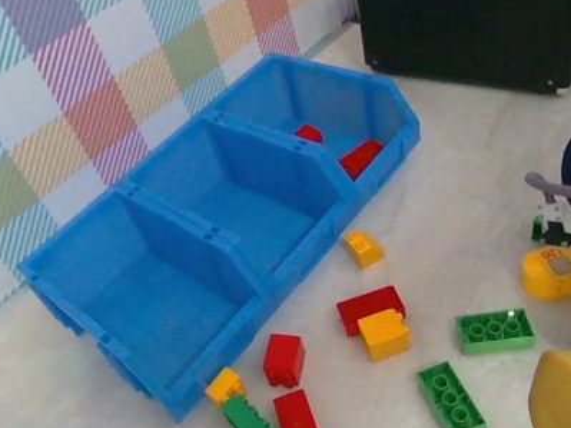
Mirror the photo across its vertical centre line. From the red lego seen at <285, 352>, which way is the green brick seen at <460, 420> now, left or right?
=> left
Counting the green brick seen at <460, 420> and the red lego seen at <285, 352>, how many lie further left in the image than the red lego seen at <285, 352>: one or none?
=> none
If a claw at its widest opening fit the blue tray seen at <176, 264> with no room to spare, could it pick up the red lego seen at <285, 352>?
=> yes
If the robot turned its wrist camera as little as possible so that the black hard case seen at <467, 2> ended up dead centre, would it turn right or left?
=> right
